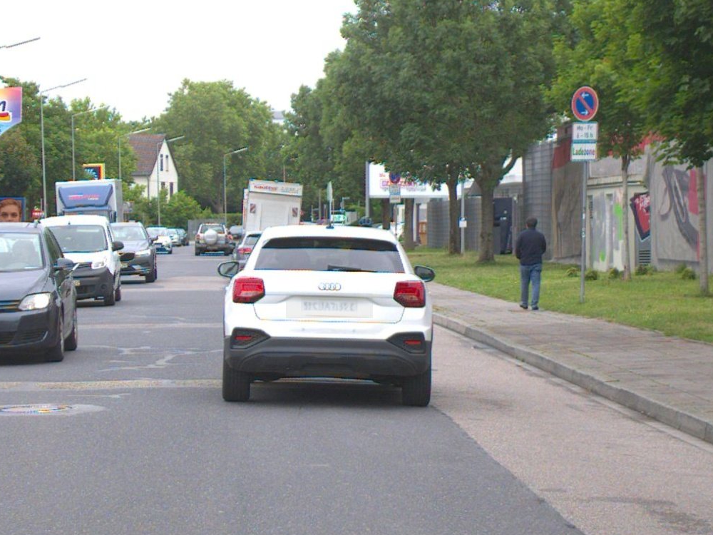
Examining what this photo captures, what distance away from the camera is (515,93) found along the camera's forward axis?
73682 millimetres

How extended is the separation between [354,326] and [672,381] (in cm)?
515

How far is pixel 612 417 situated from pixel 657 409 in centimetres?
129

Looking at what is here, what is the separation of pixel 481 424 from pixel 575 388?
5.77m

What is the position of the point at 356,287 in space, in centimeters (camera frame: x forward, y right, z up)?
(1976, 0, -17)

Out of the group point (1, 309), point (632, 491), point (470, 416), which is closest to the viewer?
point (632, 491)

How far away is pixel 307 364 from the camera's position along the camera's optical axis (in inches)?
783

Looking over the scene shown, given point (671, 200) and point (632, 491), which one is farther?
point (671, 200)

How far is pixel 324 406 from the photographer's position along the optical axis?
2013 cm

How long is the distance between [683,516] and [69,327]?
1395cm

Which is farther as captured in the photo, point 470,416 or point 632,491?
point 470,416

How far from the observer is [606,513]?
44.3 ft

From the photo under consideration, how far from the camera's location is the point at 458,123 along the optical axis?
244ft

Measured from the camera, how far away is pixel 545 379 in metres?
26.0

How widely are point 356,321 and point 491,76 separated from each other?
53.9 meters

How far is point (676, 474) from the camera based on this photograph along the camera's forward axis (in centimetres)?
1606

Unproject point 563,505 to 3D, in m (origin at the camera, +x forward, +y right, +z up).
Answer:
(13.77, 1.16, -1.32)

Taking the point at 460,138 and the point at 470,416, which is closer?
the point at 470,416

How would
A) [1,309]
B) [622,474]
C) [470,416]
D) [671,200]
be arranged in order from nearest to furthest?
1. [622,474]
2. [470,416]
3. [1,309]
4. [671,200]

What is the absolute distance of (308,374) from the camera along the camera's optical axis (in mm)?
19929

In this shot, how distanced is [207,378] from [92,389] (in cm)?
151

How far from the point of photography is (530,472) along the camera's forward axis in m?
15.6

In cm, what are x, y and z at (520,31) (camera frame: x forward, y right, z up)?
(7363, 491, 704)
